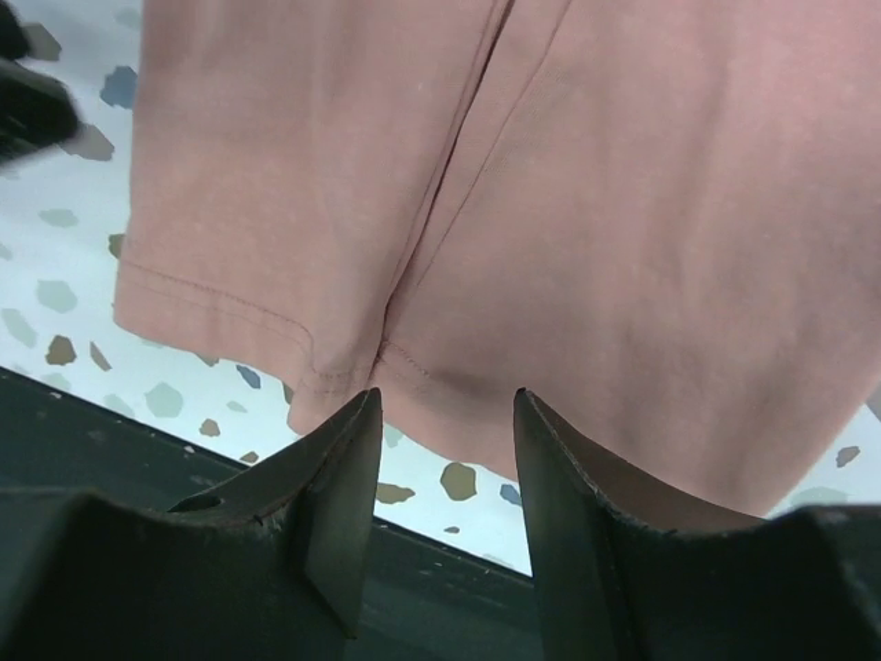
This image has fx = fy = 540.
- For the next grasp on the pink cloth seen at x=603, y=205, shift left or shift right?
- Right, judging by the image.
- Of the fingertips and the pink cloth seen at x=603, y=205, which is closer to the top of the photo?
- The pink cloth seen at x=603, y=205 is nearer the top of the photo than the fingertips.
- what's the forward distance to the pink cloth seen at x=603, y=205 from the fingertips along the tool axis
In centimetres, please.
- 4.3 centimetres in the pointing direction.
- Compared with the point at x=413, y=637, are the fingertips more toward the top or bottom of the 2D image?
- The fingertips are nearer the top of the 2D image than the point at x=413, y=637.
